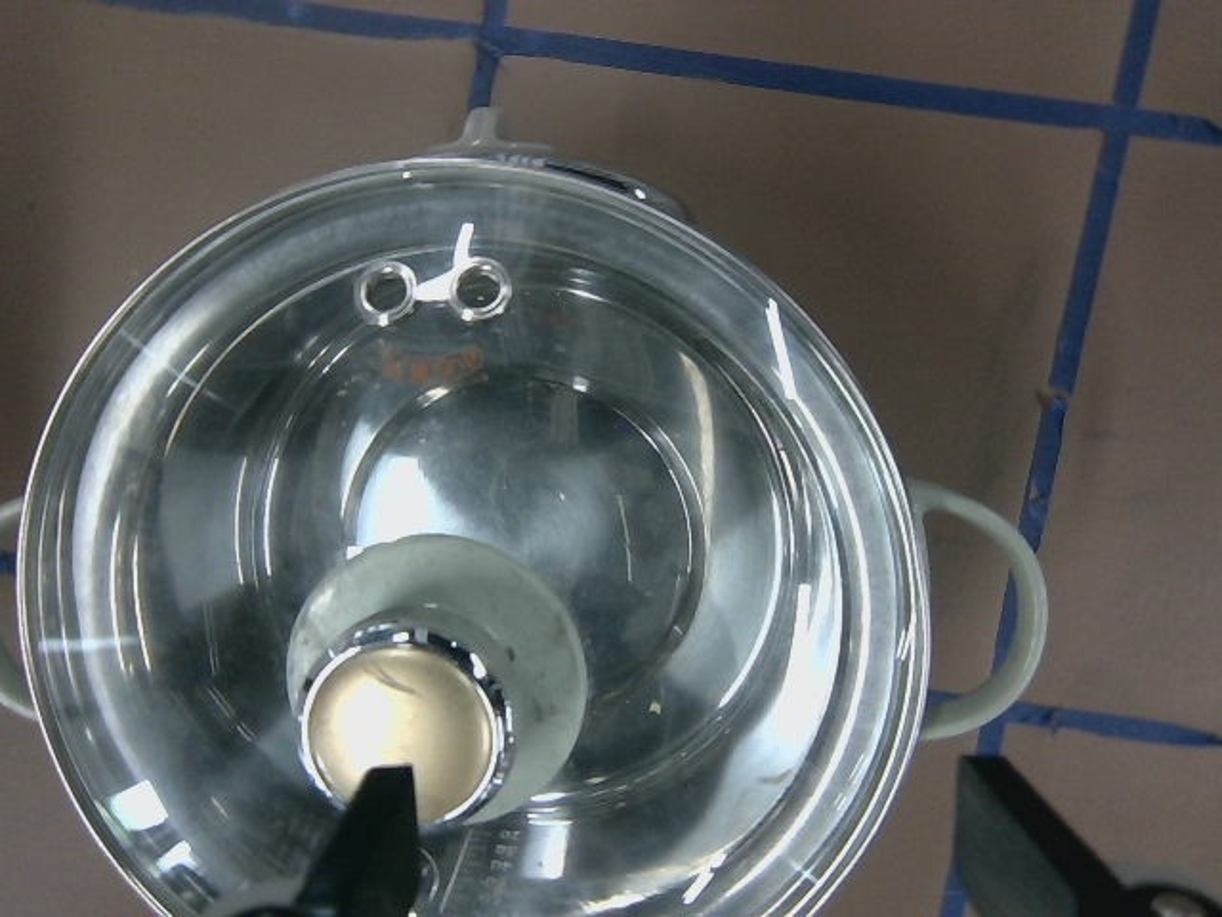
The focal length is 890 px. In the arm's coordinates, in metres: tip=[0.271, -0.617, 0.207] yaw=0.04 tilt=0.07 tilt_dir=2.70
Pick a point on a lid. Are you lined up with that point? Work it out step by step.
Lid: pixel (455, 463)
Going straight down, the gripper lands at: (676, 582)
Gap right in the image ≈ -0.078 m
Gap up in the image ≈ 0.045 m
Image right, in the arm's axes = (cos(yaw), sin(yaw)) = (cos(0.04), sin(0.04)) = (0.999, 0.040)
Image up, in the arm's axes = (-sin(yaw), cos(yaw)) = (-0.040, 0.999)
Move = gap right × image right + gap up × image up = -0.078 × (0.999, 0.040) + 0.045 × (-0.040, 0.999) = (-0.080, 0.042) m
Goal = tip + move = (0.271, -0.617) + (-0.080, 0.042) = (0.191, -0.575) m
Distance to move = √((-0.080)² + 0.042²) = 0.090 m
Lined up (within 0.02 m)? 0.090 ≥ 0.02, so no
